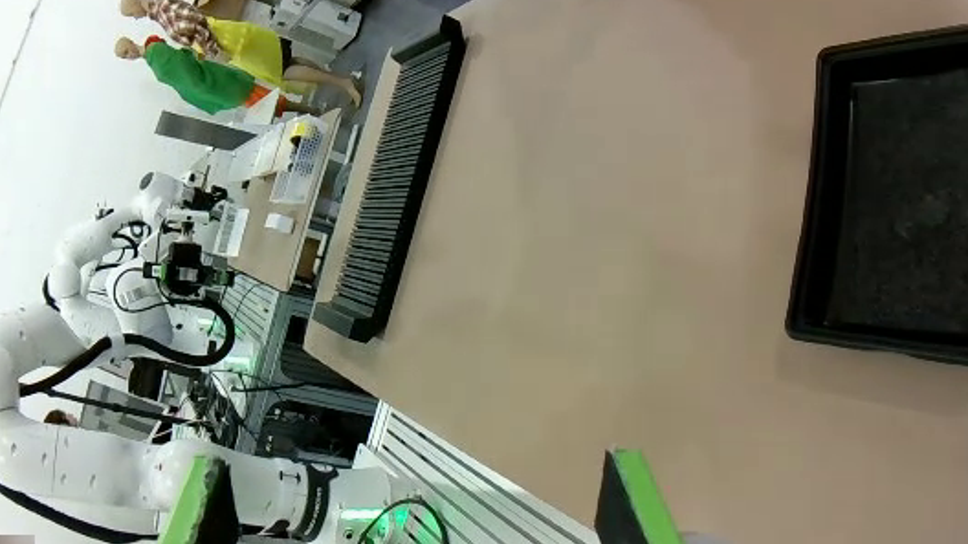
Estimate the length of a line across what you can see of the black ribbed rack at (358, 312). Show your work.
Actual size ≈ 48.0 cm
Edges: (344, 336), (443, 16)
Size in pixels = √((443 − 344)² + (336 − 16)²) = 335 px
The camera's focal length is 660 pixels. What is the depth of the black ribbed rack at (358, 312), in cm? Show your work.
Depth = focal length × actual size ÷ size in pixels = 660 × 48.0 ÷ 335 = 94.6 cm
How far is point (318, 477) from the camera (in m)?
1.01
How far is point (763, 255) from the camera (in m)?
0.40
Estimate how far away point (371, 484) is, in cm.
104.6
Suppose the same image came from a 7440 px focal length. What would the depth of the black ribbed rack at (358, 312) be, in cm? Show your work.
Depth = focal length × actual size ÷ size in pixels = 7440 × 48.0 ÷ 335 = 1066.0 cm
